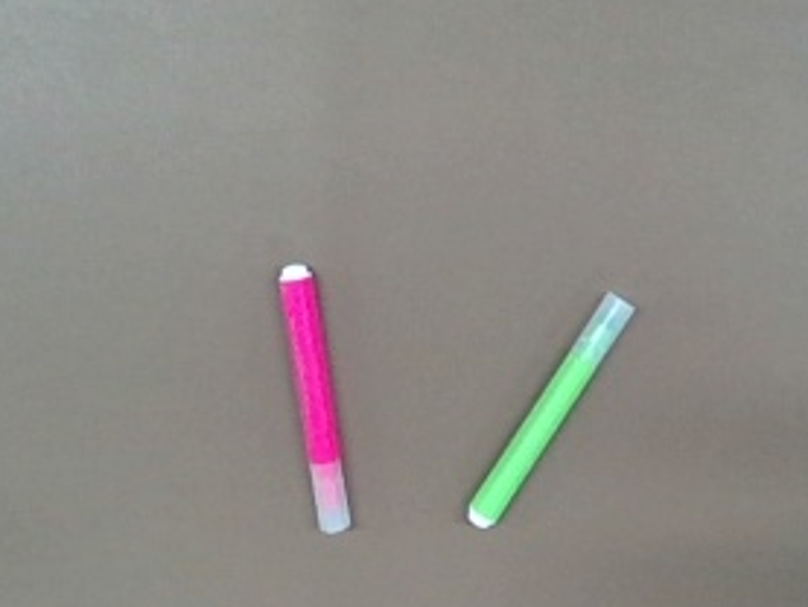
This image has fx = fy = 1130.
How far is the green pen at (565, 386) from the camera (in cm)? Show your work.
Real size ≈ 13.4 cm
Opposite edges: (475, 526), (622, 298)
Size in pixels = √((622 - 475)² + (526 - 298)²) = 271 px
Depth = focal length × real size / size in pixels = 1130 × 13.4 / 271 = 55.9 cm
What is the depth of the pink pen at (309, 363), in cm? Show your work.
Real size ≈ 13.5 cm
Opposite edges: (295, 263), (335, 532)
Size in pixels = √((335 - 295)² + (532 - 263)²) = 272 px
Depth = focal length × real size / size in pixels = 1130 × 13.5 / 272 = 56.1 cm
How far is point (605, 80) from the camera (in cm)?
53.2
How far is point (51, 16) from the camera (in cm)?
52.6
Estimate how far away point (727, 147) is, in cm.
53.7
